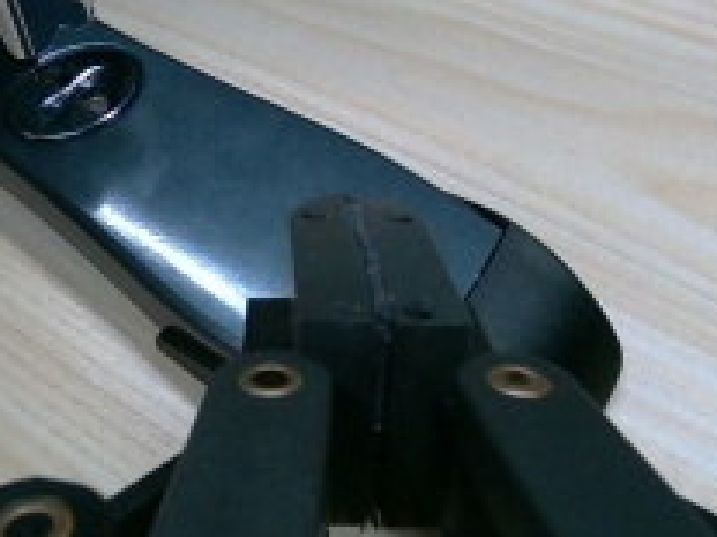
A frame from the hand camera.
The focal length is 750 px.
As far as I can tell, the stapler located at (x=209, y=181) is 128 millimetres from the camera.
The camera is separated from the spot at (x=147, y=299) by 121 millimetres.
Relative to the spot at (x=417, y=414), the spot at (x=188, y=15) is further back by 100 millimetres.
The camera's distance to the spot at (x=5, y=337) comes out to 125 millimetres.
